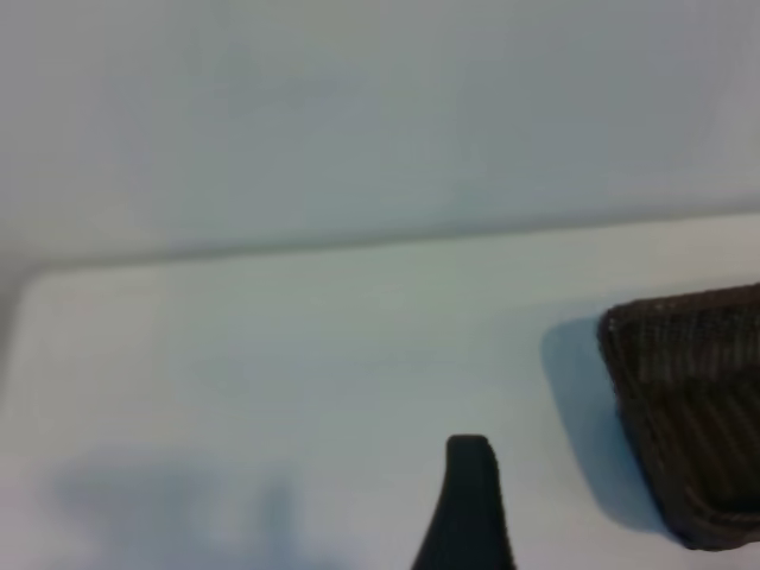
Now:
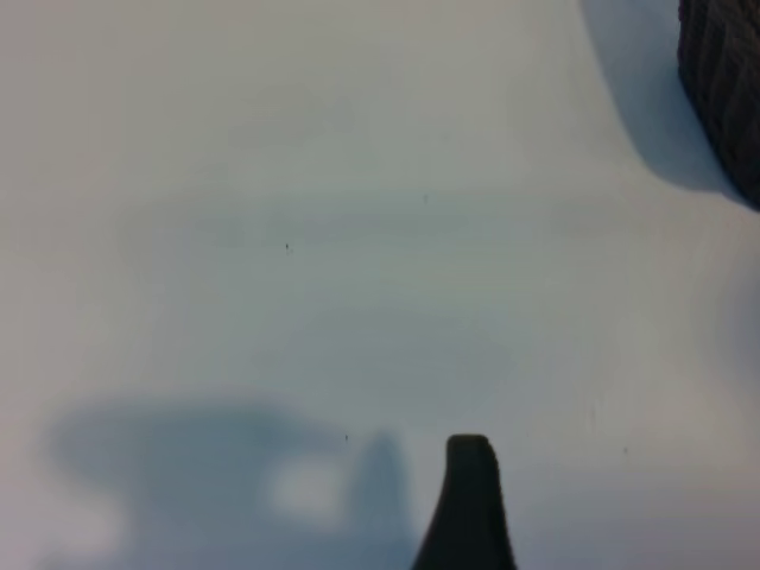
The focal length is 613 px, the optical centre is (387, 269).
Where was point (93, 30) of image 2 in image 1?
[173, 388]
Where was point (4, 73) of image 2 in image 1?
[113, 432]
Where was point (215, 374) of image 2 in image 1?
out of view
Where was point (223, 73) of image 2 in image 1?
[267, 421]
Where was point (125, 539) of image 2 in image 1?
out of view
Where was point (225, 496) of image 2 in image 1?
out of view
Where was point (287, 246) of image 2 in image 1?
out of view
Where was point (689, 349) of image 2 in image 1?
out of view
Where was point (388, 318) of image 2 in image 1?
out of view
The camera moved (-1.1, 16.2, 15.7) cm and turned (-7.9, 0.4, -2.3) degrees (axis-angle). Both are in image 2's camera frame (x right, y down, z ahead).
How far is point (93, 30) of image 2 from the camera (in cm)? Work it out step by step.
Same point in image 1: (173, 388)
Lens distortion: small
With the camera's turn undone = (173, 388) rotated by (7.9, -0.4, 2.3) degrees = (169, 294)
Parallax in y = 294 - 30 = 264 px
Pixels from centre = 294 - 269 = 25 px
Depth = (focal length * move down - pixels from centre * move ahead) / parallax = (613 * 16.2 - 25 * 15.7) / 264 = (9930.6 - 392.5) / 264 = 9538.1 / 264 = 36.1 cm
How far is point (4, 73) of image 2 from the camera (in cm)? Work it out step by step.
Same point in image 1: (113, 432)
Lens distortion: small
With the camera's turn undone = (113, 432) rotated by (7.9, -0.4, 2.3) degrees = (110, 334)
Parallax in y = 334 - 73 = 261 px
Pixels from centre = 334 - 269 = 65 px
Depth = (focal length * move down - pixels from centre * move ahead) / parallax = (613 * 16.2 - 65 * 15.7) / 261 = (9930.6 - 1020.5) / 261 = 8910.1 / 261 = 34.1 cm
